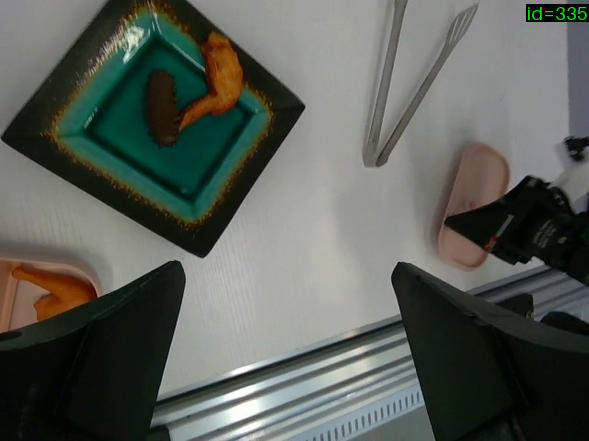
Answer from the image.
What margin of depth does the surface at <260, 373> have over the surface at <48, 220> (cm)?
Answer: approximately 10.5 centimeters
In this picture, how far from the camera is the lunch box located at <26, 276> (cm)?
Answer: approximately 31.7 centimeters
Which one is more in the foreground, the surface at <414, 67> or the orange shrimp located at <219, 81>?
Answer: the orange shrimp located at <219, 81>
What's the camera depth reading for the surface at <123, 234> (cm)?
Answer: approximately 36.3 centimeters
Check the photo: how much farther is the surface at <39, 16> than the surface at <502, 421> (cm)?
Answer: approximately 24.4 centimeters
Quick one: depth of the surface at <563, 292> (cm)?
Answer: approximately 67.4 centimeters
